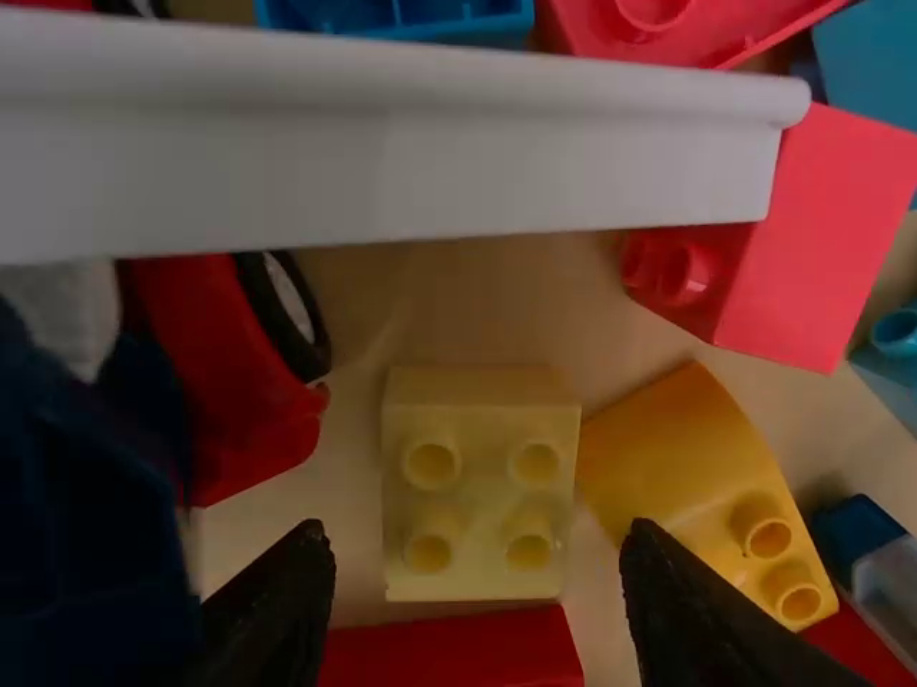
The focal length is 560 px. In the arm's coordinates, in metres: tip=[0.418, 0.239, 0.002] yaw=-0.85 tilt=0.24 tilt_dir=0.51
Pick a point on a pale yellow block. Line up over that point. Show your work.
Pale yellow block: at (479, 487)
Spot straight below the gripper: (473, 551)
Offset right in the picture ≈ 0.001 m
Offset up in the picture ≈ 0.012 m
Picture right, in the arm's axes = (cos(yaw), sin(yaw)) = (cos(-0.85), sin(-0.85)) = (0.660, -0.751)
Picture up, in the arm's axes = (-sin(yaw), cos(yaw)) = (0.751, 0.660)
Move = offset right × picture right + offset up × picture up = 0.001 × (0.660, -0.751) + 0.012 × (0.751, 0.660) = (0.010, 0.007) m
Goal = tip + move = (0.418, 0.239) + (0.010, 0.007) = (0.428, 0.246) m
Distance to move = √(0.010² + 0.007²) = 0.012 m
Lined up already (within 0.02 m)? 0.012 < 0.02, so yes
